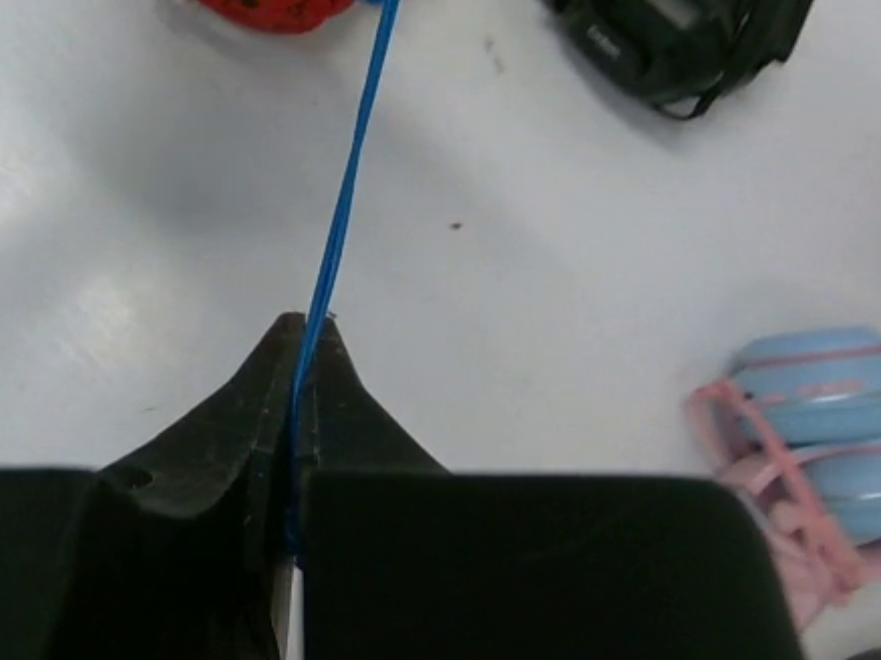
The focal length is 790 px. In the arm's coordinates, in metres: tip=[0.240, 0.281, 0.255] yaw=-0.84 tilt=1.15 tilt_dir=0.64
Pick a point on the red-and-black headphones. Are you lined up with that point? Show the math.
Red-and-black headphones: at (672, 37)
Going straight down, the gripper lands at: (221, 405)
Error right in the image ≈ 0.223 m
Error up in the image ≈ 0.190 m
Image right, in the arm's axes = (cos(yaw), sin(yaw)) = (cos(-0.84), sin(-0.84)) = (0.667, -0.745)
Image up, in the arm's axes = (-sin(yaw), cos(yaw)) = (0.745, 0.667)
Move = error right × image right + error up × image up = 0.223 × (0.667, -0.745) + 0.190 × (0.745, 0.667) = (0.290, -0.039) m
Target = tip + move = (0.240, 0.281) + (0.290, -0.039) = (0.530, 0.242) m
Length of the move = √(0.290² + (-0.039)²) = 0.293 m
Lined up (within 0.02 m)? 0.293 ≥ 0.02, so no
